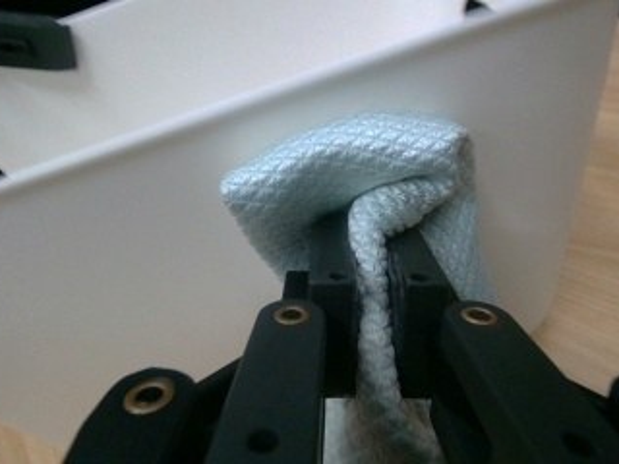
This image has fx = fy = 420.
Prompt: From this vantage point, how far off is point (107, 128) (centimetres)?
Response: roughly 26.8 centimetres

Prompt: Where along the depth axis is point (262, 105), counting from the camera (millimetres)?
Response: roughly 86 millimetres

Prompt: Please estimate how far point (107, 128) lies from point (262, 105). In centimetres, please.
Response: roughly 22.1 centimetres

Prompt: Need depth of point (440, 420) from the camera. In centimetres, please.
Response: roughly 7.4 centimetres

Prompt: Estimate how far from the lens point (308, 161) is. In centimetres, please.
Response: roughly 8.6 centimetres

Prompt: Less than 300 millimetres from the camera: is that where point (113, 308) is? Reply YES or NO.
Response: YES

